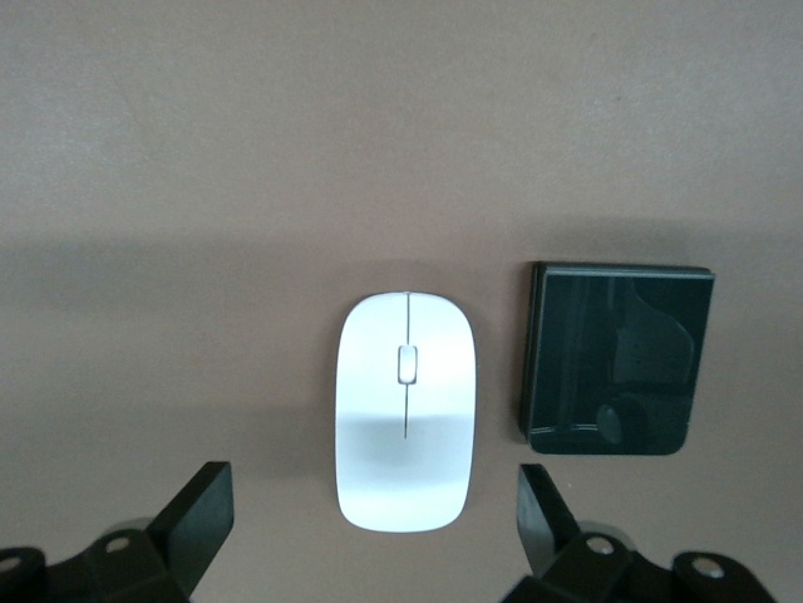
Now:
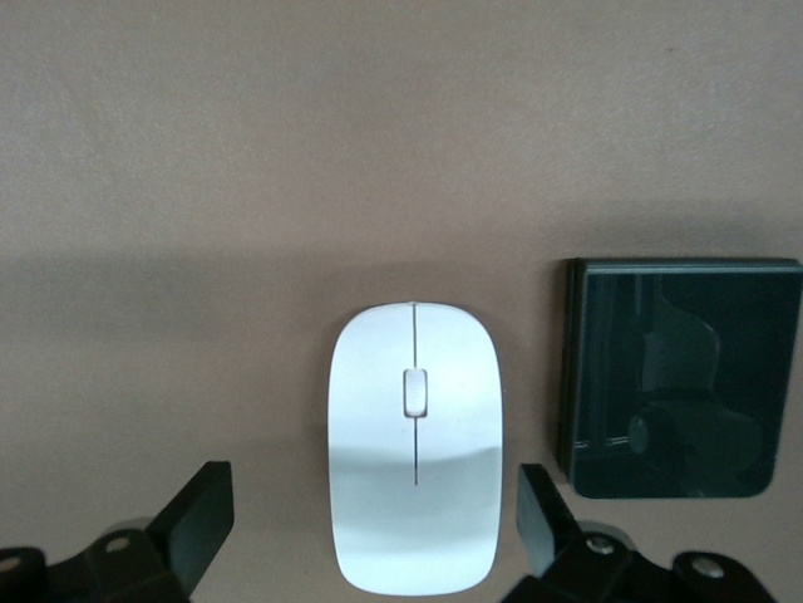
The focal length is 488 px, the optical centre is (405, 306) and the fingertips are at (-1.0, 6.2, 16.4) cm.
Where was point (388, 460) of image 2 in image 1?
[383, 418]
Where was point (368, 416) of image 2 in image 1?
[368, 382]
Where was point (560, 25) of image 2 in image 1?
[533, 74]
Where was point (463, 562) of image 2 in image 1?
[441, 504]
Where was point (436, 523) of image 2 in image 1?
[420, 470]
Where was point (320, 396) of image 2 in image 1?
[328, 366]
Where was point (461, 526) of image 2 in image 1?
[440, 475]
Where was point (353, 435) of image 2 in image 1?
[355, 397]
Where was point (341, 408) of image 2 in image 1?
[347, 376]
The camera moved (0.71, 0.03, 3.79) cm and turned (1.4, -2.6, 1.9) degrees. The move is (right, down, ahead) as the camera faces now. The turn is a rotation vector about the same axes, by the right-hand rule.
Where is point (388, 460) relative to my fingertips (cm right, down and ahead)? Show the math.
In image 1: (383, 418)
Lens distortion: small
With the camera's turn undone = (383, 418) rotated by (-1.4, 2.6, -1.9) degrees = (409, 431)
Shift in y = 431 - 460 = -29 px
Pixels from centre = 431 - 306 = 125 px
Depth = (focal length * move down - pixels from centre * move ahead) / shift = (488 * 0.03 - 125 * 3.79) / (-29) = (14.64 - 473.75) / (-29) = -459.11 / (-29) = 15.8 cm
Right of the camera = (x - centre x) * depth / focal length = (388 - 405) * 15.8 / 488 = -0.6 cm
Down from the camera = (y - centre y) * depth / focal length = (460 - 306) * 15.8 / 488 = 5.0 cm
Offset = (right, down, depth) - fingertips = (-0.6, 5.0, 15.8) - (-1.0, 6.2, 16.4) = (0.4, -1.2, -0.6) cm
If I closed now, would that point be between the fingertips? maybe
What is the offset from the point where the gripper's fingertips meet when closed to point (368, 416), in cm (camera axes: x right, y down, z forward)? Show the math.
In image 1: (368, 382)
Lens distortion: small
With the camera's turn undone = (368, 382) rotated by (-1.4, 2.6, -1.9) degrees = (393, 395)
Shift in x = 393 - 368 = 25 px
Pixels from centre = 393 - 405 = -12 px
Depth = (focal length * move right - pixels from centre * move ahead) / shift = (488 * 0.71 - (-12) * 3.79) / 25 = (346.48 - (-45.48)) / 25 = 391.96 / 25 = 15.7 cm
Right of the camera = (x - centre x) * depth / focal length = (368 - 405) * 15.7 / 488 = -1.2 cm
Down from the camera = (y - centre y) * depth / focal length = (416 - 306) * 15.7 / 488 = 3.5 cm
Offset = (right, down, depth) - fingertips = (-1.2, 3.5, 15.7) - (-1.0, 6.2, 16.4) = (-0.2, -2.7, -0.7) cm
If I closed now, would that point be between the fingertips? no
